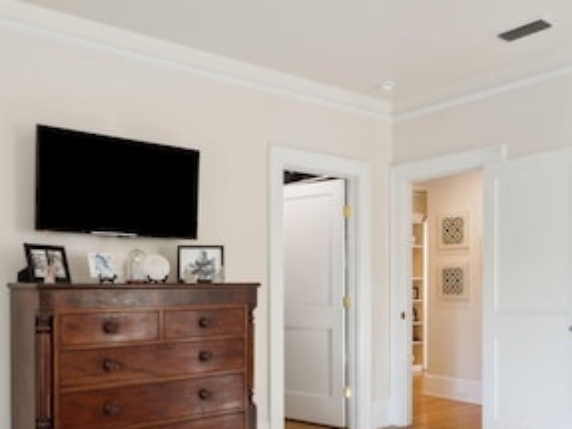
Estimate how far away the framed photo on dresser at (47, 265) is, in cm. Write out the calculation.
Opposite edges: (25, 262), (68, 262)
Real size ≈ 22.4 cm
Apparent size = 68 - 25 = 43 px
Focal length ≈ 610 px
Depth = focal length · real size / apparent size = 610 · 22.4 / 43 = 317.8 cm
